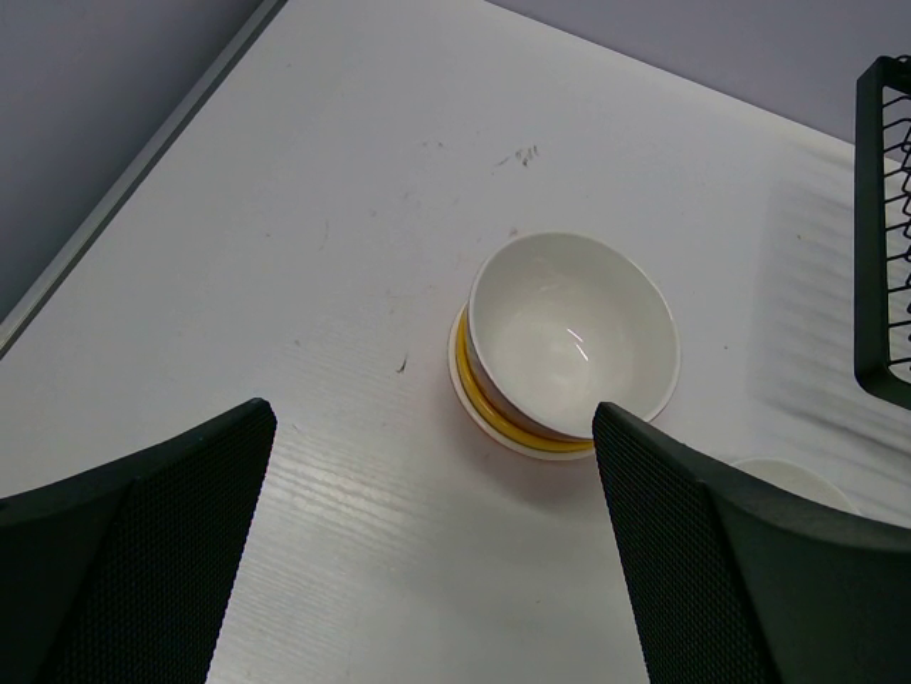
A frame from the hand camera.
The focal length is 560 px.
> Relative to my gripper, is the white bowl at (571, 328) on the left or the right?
With respect to the fingers, the white bowl at (571, 328) is located on the right.
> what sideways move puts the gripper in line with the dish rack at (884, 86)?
Laterally, the dish rack at (884, 86) lies away from the gripper tips by 29.1 cm to the right.
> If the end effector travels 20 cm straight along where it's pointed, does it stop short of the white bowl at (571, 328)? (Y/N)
N.
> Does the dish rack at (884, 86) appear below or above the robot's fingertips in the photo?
In the photo, the dish rack at (884, 86) is above the robot's fingertips.
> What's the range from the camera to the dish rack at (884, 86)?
The estimated depth of the dish rack at (884, 86) from the camera is 37.0 cm.
